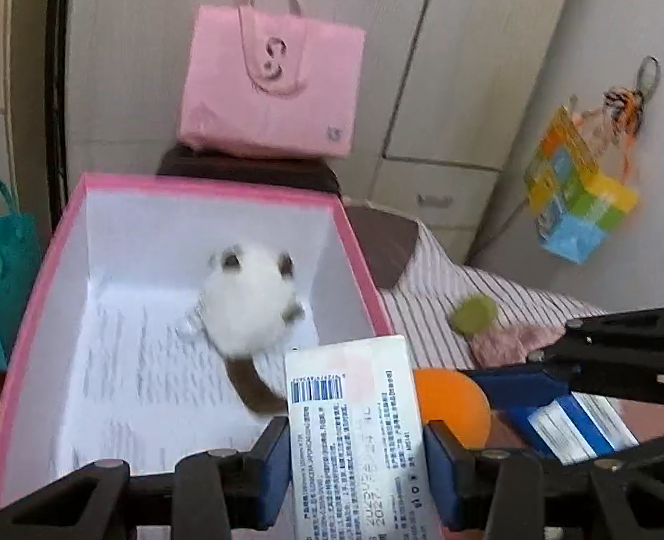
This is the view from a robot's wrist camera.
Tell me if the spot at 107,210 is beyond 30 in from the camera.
No.
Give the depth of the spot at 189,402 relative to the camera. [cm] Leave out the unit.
34.2
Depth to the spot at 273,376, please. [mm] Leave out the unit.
381
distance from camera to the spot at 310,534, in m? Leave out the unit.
0.125
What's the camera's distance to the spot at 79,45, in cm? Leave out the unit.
82.4
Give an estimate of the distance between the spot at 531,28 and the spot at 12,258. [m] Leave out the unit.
1.186
